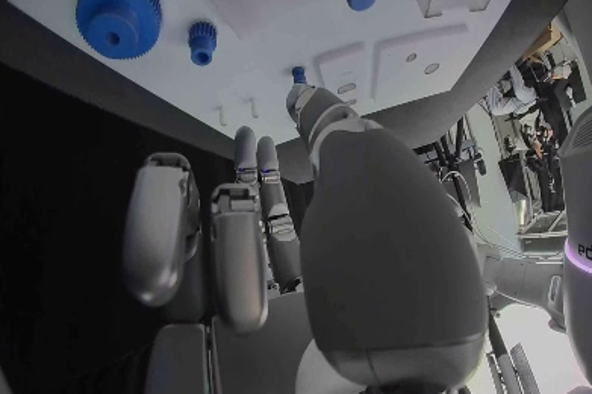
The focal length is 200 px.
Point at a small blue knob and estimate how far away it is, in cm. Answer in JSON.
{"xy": [200, 38], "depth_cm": 11.8}
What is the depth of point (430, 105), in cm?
37.9
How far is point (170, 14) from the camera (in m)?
0.103
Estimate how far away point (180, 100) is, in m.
0.184
